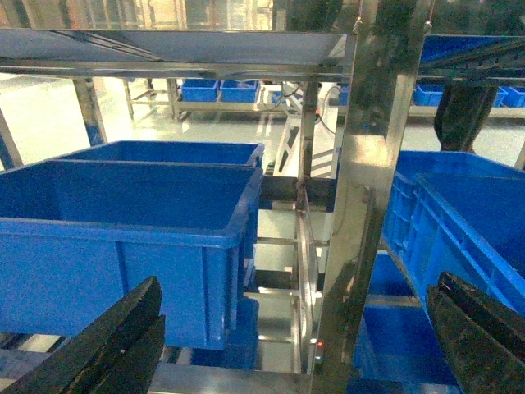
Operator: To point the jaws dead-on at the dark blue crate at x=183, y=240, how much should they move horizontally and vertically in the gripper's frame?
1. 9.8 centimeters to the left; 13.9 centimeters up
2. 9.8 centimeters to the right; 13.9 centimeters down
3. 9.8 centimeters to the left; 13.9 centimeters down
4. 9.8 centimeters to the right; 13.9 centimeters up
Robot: 3. 9.8 centimeters to the left; 13.9 centimeters down
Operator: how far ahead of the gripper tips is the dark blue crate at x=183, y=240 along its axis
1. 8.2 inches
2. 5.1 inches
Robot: 1. 8.2 inches
